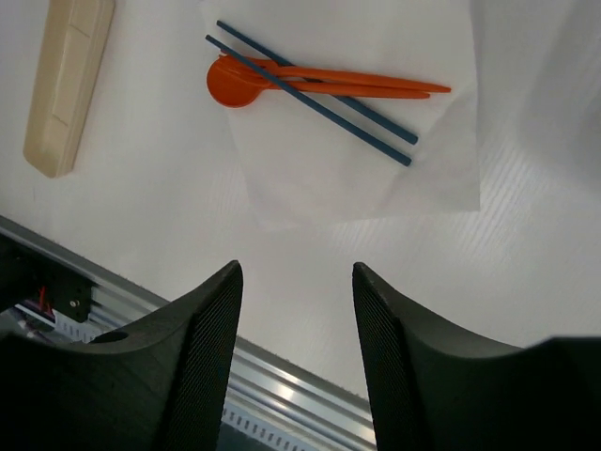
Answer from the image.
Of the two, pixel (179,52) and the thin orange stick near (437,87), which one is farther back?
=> Pixel (179,52).
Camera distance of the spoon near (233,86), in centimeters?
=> 30.3 centimeters.
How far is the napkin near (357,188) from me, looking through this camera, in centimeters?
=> 31.3 centimeters.
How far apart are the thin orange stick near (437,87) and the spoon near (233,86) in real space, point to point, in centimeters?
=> 16.0 centimeters.
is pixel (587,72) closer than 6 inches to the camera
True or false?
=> False.
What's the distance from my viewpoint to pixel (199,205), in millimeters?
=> 370 millimeters.
